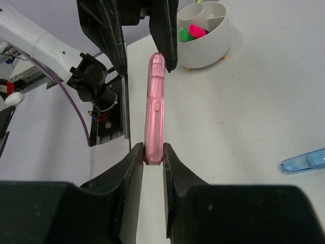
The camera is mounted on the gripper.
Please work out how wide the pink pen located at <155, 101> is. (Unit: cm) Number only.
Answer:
1.3
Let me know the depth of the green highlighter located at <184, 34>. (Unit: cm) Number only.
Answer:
41.2
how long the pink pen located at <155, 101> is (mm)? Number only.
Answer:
84
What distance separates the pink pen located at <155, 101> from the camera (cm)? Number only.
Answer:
14.5
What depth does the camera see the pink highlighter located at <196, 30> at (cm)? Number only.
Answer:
39.6
